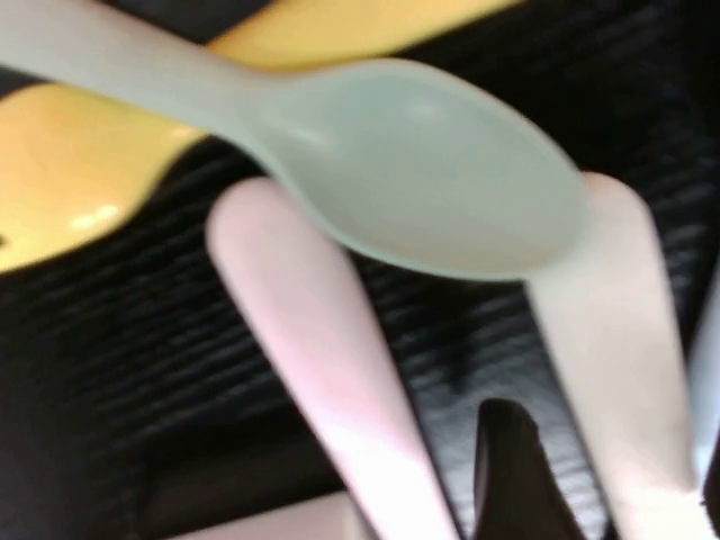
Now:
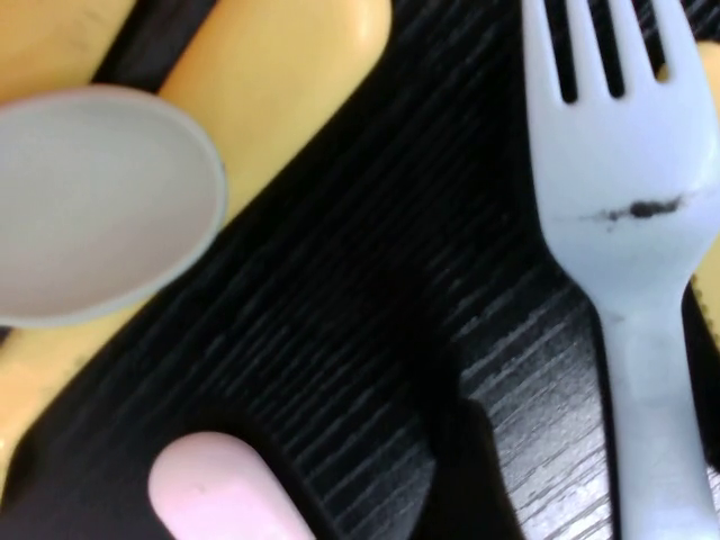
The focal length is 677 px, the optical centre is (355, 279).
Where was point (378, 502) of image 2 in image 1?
on the gripper
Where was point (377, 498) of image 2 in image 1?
on the gripper
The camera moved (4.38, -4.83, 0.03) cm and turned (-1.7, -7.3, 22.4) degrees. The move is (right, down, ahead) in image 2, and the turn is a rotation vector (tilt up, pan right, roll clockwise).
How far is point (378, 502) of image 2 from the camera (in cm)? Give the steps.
Same point in image 1: it moves with the camera, so can't triangulate
Depth by eye ~ 7.9 cm
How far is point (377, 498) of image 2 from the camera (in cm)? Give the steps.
Same point in image 1: it moves with the camera, so can't triangulate
Depth by eye ~ 8.0 cm
